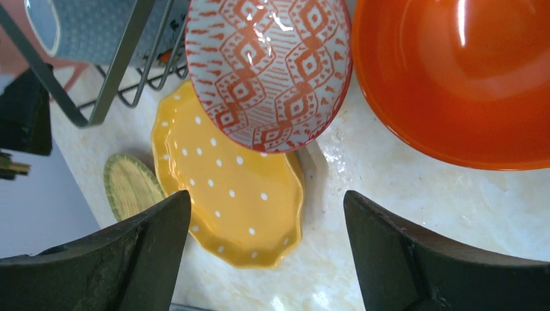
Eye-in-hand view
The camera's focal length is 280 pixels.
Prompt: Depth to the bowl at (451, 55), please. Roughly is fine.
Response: Estimated at 5 inches.

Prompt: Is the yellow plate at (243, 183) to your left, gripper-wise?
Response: yes

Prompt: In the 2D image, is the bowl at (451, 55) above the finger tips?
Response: Yes.

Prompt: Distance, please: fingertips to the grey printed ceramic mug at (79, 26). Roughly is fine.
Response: Around 6 inches to the grey printed ceramic mug at (79, 26).

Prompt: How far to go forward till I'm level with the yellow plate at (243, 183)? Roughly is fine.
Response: That'd be 3 inches.

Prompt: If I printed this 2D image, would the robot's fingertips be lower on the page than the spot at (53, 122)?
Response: Yes.

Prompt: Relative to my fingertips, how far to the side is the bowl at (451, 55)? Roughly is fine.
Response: Maybe 4 inches to the right.

